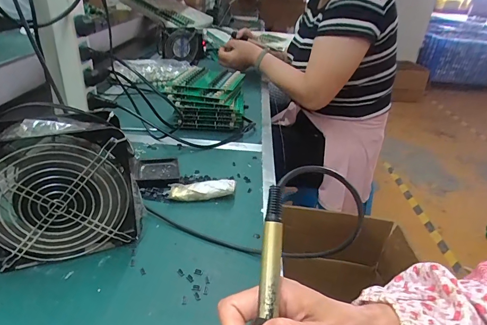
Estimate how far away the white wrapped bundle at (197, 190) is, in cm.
48.3
